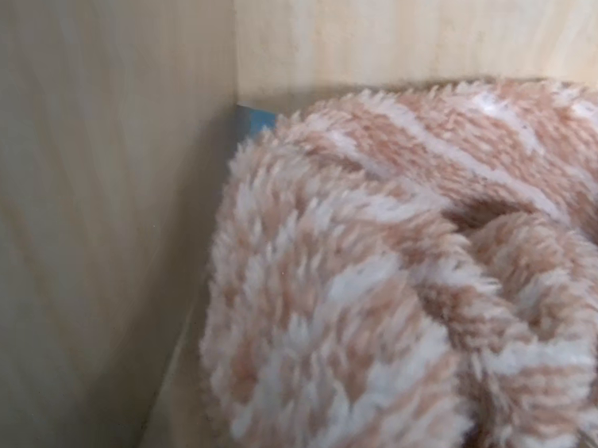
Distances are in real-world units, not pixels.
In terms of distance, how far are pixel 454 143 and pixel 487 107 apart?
0.01m

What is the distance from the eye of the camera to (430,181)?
4.55 inches

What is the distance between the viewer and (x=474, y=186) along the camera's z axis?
116 millimetres

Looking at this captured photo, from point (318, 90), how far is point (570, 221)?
2.76 inches

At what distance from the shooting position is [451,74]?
12.5cm

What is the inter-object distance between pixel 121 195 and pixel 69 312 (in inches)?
0.72

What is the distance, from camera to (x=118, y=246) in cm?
9.8

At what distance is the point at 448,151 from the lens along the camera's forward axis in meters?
0.12

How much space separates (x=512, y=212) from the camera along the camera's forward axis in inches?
4.39

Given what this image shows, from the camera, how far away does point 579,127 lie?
11.3 centimetres

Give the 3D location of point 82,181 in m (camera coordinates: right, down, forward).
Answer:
(-0.029, -0.006, 0.082)

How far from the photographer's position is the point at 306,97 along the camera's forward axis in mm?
140

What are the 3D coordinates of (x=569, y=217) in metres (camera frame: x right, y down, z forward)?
(0.064, -0.001, 0.116)

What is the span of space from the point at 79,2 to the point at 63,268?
3.4 centimetres

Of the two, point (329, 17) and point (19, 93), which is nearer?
point (19, 93)

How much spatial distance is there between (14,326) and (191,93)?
0.05 m

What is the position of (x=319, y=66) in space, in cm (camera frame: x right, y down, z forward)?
(0.6, -3.7, 13.3)

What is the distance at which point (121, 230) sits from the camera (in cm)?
9.8

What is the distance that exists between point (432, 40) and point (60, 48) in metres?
0.08
